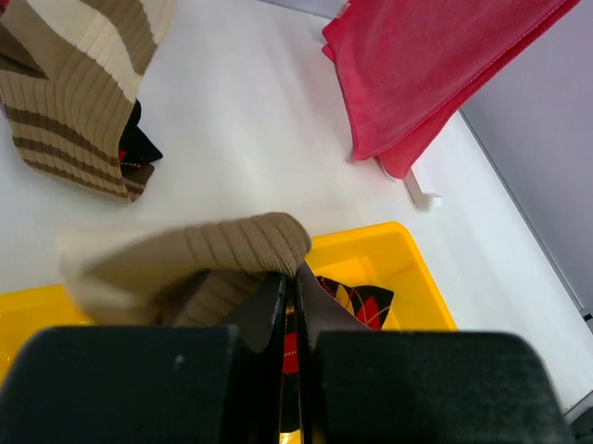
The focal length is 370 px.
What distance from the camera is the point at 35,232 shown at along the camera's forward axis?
0.913 ft

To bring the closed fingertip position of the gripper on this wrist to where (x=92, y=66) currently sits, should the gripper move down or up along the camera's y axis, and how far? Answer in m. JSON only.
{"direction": "up", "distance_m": 0.106}

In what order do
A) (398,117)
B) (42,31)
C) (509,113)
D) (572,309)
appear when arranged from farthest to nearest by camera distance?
(509,113)
(572,309)
(398,117)
(42,31)

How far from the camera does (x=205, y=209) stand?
35.5 cm

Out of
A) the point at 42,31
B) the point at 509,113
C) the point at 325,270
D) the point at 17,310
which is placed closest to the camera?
the point at 42,31

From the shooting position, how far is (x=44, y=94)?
21.9 centimetres

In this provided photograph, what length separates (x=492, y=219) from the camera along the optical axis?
58.3 cm

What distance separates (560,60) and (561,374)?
0.542m

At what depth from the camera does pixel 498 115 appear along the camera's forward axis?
0.755m

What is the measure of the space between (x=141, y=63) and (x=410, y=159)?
352 mm

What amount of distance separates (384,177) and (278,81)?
0.198 m

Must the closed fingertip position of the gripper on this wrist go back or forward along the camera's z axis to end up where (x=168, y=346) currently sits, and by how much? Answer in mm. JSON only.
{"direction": "back", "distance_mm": 116}

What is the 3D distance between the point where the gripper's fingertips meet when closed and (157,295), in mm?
55

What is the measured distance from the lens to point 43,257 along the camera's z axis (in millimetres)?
273

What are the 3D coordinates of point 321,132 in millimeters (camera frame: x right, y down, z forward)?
(33, -123, 491)

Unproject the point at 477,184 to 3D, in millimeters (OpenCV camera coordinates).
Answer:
(306, -67, 614)

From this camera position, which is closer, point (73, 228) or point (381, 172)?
point (73, 228)

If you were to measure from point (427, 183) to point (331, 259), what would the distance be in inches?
8.91

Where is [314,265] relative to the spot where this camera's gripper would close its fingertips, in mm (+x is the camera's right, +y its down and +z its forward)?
(20, 24, 214)

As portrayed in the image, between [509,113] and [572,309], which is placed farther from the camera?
[509,113]

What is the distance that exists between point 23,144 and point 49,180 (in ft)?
0.161

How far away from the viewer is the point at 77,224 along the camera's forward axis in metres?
0.295

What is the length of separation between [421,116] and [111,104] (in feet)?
1.110

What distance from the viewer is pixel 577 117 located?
64.1 centimetres

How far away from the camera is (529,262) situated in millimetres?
574

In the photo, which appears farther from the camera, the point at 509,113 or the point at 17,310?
the point at 509,113

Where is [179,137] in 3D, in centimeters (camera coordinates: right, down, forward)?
(-12.4, -9.1, 38.2)
